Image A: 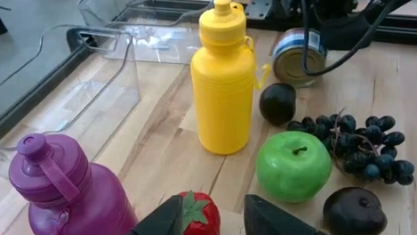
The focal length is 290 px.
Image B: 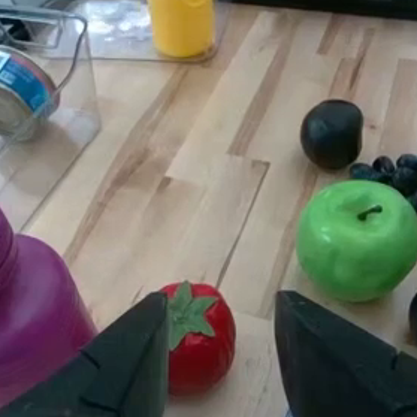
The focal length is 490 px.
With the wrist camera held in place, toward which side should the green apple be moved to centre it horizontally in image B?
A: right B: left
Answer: B
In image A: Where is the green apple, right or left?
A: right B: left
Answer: A
